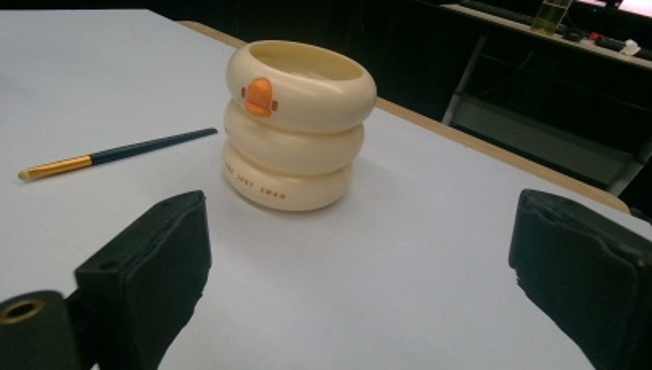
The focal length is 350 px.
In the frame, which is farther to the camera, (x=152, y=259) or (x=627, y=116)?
(x=627, y=116)

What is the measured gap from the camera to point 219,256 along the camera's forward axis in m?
0.212

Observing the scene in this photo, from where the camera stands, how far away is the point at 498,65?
1.585m

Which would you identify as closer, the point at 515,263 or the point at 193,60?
the point at 515,263

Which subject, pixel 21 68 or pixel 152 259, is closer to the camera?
pixel 152 259

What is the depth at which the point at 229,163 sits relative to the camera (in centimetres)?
24.9

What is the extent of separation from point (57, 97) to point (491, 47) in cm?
166.5

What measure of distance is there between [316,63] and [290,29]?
1.477m

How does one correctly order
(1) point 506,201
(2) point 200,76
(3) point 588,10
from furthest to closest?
1. (3) point 588,10
2. (2) point 200,76
3. (1) point 506,201

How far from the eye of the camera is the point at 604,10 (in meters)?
1.286

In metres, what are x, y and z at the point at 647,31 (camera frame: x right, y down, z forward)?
(1.175, -0.562, 1.263)

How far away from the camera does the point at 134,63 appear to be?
1.384 ft

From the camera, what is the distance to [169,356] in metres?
0.160

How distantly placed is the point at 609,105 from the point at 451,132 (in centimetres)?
137.6

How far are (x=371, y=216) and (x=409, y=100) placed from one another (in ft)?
5.923

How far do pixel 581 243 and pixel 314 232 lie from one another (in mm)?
189

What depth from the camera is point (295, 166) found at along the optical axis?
22.8cm

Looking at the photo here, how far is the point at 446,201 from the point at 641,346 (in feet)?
0.864

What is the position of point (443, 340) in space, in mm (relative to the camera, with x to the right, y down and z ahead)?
(67, 88, 198)

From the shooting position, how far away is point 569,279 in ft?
0.239

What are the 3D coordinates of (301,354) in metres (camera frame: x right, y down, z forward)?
(-0.012, 0.084, 0.174)

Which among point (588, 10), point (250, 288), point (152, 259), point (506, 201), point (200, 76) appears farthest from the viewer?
point (588, 10)

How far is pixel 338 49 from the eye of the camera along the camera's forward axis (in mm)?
1615
